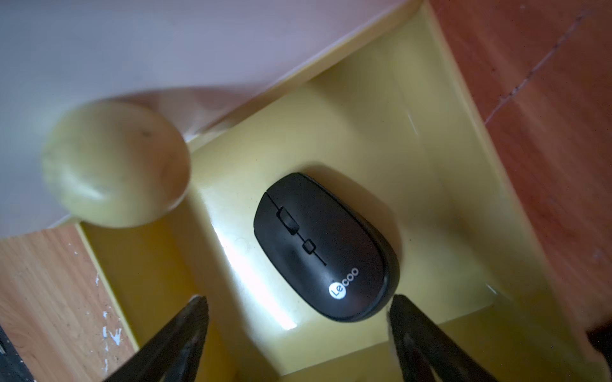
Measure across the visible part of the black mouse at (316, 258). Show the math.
True size ≈ 5.8 cm
Edge pixels: (292, 288), (355, 212)
Size in the image = sqrt((355 - 292)^2 + (288 - 212)^2) = 99 px
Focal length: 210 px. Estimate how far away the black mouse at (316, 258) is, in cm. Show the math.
Depth = focal length * true size / size in the image = 210 * 5.8 / 99 = 12.3 cm
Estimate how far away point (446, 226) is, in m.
0.135
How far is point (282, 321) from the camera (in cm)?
16.2
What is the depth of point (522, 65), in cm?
12.2
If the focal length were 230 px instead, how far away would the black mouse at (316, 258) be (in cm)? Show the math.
Depth = focal length * true size / size in the image = 230 * 5.8 / 99 = 13.5 cm
